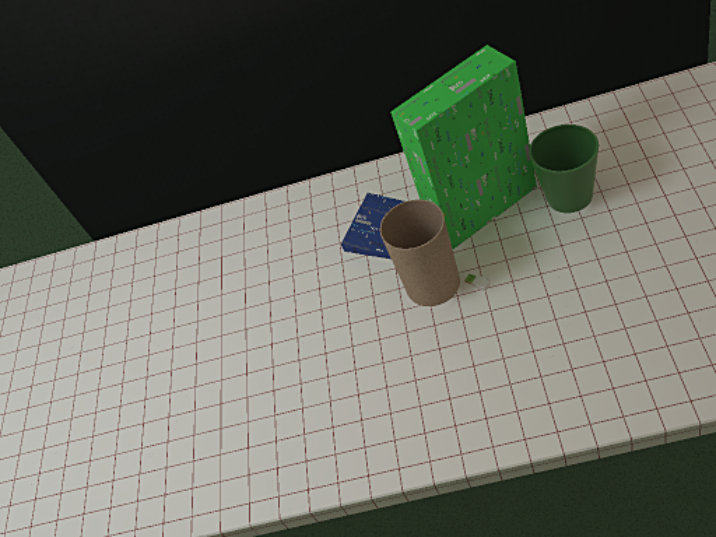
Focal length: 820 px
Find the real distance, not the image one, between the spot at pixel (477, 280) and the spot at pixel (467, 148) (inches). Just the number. 6.5
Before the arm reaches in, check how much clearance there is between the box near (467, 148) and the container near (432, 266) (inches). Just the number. 0.8
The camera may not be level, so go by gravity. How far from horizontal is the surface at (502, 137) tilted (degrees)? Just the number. 90
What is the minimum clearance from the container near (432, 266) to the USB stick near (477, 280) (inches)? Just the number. 0.3
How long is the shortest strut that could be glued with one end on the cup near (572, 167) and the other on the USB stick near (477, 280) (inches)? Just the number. 5.4
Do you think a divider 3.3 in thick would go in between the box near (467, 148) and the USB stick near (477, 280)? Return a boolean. False
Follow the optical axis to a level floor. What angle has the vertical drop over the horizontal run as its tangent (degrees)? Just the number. 48
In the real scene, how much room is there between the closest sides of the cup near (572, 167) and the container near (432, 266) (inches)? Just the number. 5.4
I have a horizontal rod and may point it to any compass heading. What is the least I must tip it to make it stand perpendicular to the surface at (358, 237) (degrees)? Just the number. 81
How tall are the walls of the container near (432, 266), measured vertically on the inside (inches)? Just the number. 4.6
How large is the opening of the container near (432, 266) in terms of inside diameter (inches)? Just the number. 3.0
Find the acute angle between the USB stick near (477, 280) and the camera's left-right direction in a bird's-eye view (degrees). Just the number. 36
